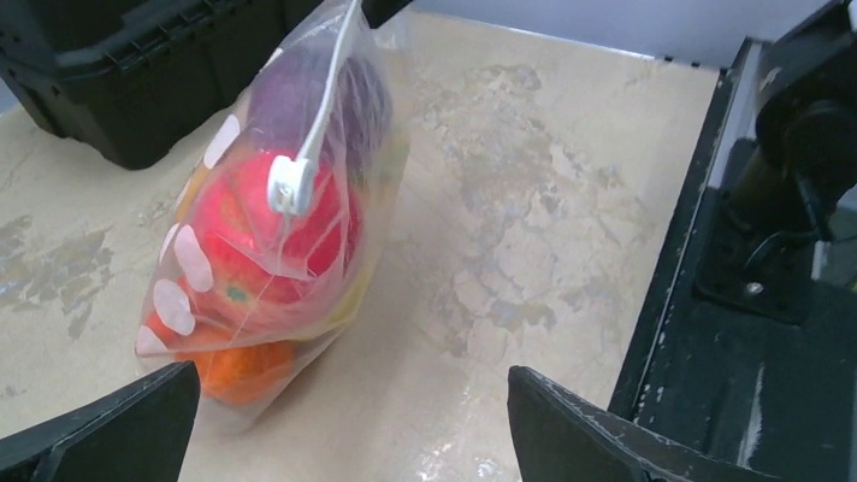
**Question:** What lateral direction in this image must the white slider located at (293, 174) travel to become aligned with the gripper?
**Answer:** right

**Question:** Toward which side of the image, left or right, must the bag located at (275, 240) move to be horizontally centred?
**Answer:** right

